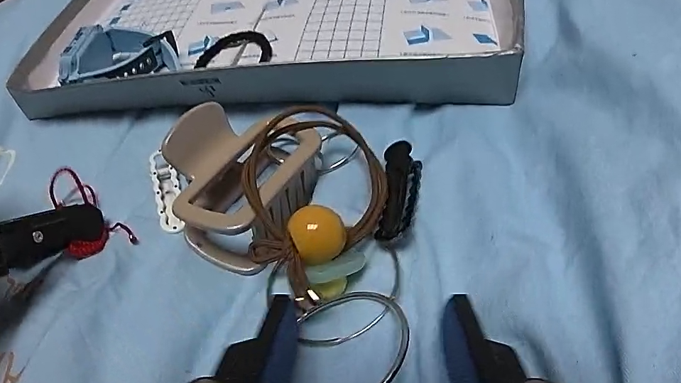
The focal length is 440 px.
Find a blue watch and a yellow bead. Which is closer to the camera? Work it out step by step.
Blue watch: pixel (99, 50), depth ≈ 24.6 cm
Yellow bead: pixel (317, 230), depth ≈ 12.4 cm
Comparison: 12.4 < 24.6
Closer to the camera: yellow bead
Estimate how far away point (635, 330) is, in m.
0.083
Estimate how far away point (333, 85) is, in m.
0.211
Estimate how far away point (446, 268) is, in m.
0.123
